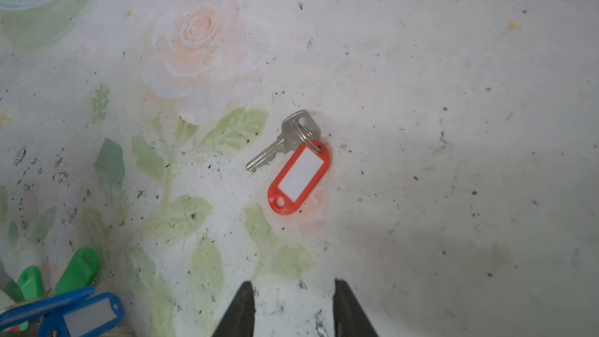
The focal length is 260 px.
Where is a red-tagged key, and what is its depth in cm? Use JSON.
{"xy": [306, 167], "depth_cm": 16.0}
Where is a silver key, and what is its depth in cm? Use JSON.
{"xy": [288, 141], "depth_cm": 17.0}
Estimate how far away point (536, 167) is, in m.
0.127
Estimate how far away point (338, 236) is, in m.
0.149
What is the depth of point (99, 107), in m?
0.232
